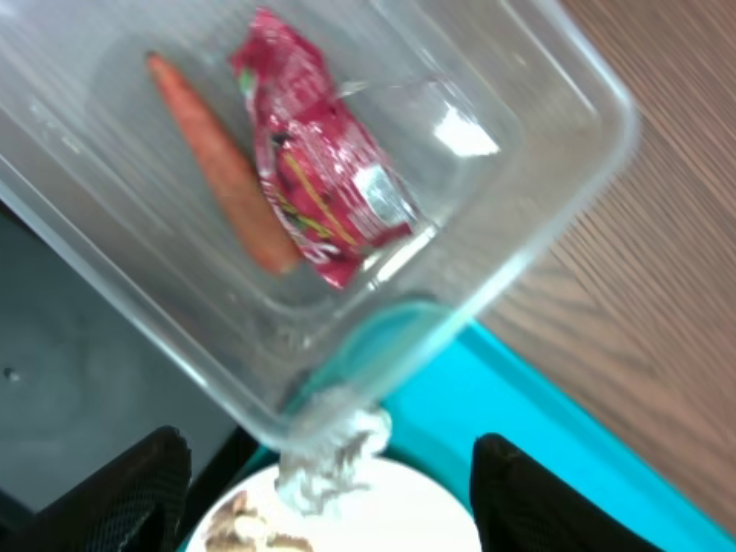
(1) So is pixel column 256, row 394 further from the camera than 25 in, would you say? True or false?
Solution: false
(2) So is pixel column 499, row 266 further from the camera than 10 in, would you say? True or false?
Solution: false
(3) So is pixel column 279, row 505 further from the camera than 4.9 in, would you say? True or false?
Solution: true
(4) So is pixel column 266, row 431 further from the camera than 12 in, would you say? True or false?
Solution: false
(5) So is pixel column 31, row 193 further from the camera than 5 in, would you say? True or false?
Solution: true
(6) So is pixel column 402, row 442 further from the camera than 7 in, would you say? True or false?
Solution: true
